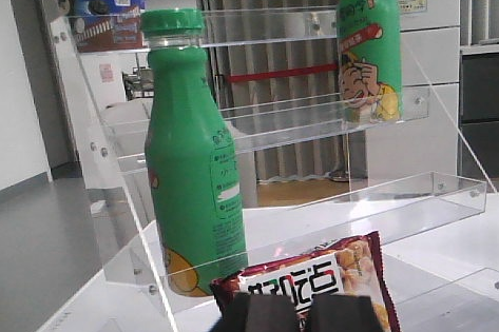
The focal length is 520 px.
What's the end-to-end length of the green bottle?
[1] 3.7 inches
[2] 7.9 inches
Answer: [2] 7.9 inches
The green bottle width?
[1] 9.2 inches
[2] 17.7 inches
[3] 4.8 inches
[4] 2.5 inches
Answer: [4] 2.5 inches
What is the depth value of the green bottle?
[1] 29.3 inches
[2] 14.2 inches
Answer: [2] 14.2 inches
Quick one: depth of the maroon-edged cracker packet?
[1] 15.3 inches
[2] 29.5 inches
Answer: [1] 15.3 inches
